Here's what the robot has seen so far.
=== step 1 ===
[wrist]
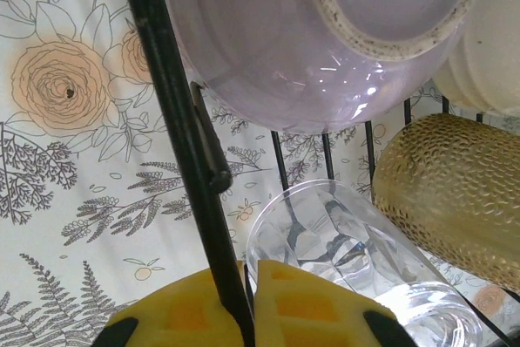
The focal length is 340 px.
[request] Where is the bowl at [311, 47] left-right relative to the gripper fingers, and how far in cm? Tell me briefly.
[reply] Roughly 1.5 cm right for the bowl at [311, 47].
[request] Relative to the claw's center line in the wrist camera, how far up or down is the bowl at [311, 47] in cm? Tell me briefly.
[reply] Approximately 5.8 cm up.
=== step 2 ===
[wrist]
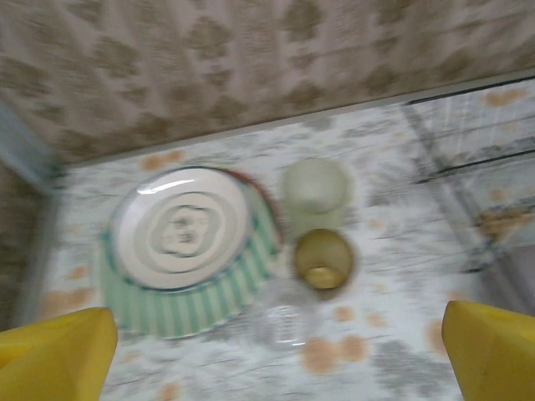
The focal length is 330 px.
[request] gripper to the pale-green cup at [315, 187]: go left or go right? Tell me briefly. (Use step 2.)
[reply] Going by the photo, right.
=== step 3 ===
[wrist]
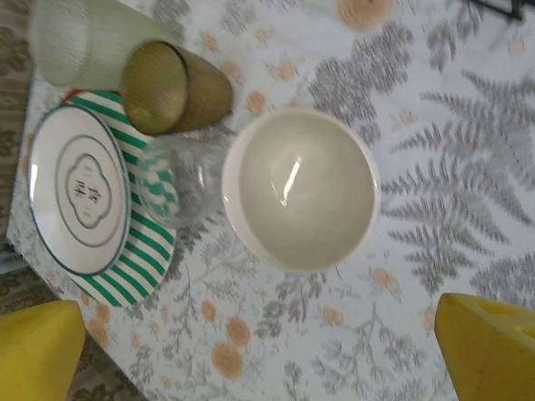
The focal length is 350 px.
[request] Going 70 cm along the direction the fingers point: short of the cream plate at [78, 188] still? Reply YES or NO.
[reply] NO
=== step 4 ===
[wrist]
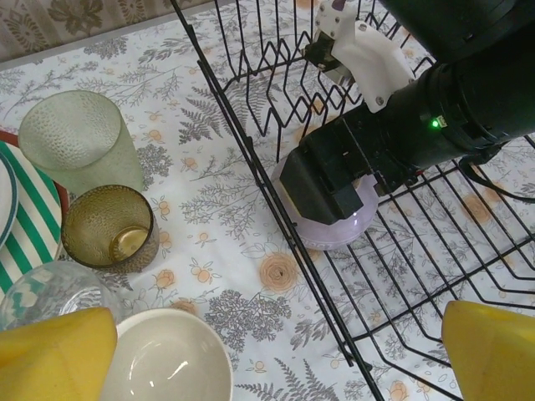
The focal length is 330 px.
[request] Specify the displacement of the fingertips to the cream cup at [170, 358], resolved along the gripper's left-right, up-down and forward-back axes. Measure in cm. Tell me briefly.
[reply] Estimate: 9.6 cm left, 19.4 cm down and 13.8 cm forward.
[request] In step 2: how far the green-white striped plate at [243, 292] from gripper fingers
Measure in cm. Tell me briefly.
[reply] It measures 32.0 cm.
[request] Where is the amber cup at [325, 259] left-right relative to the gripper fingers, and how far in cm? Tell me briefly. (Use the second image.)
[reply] That's 5.6 cm right.
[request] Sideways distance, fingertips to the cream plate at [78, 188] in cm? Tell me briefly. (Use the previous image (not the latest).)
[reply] Estimate: 21.2 cm left.
